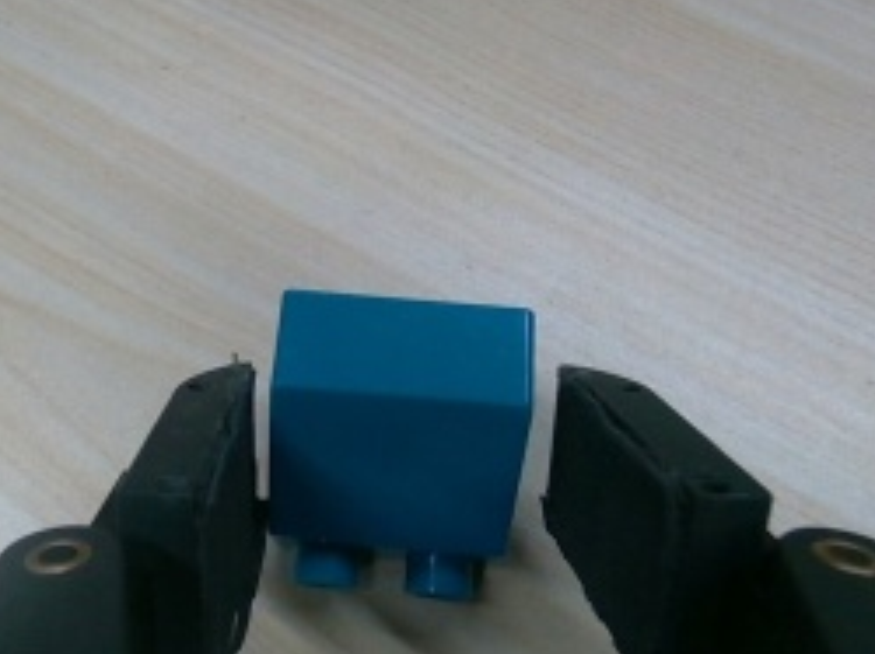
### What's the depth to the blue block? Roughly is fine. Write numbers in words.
Nine centimetres

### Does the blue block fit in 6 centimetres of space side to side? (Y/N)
Y

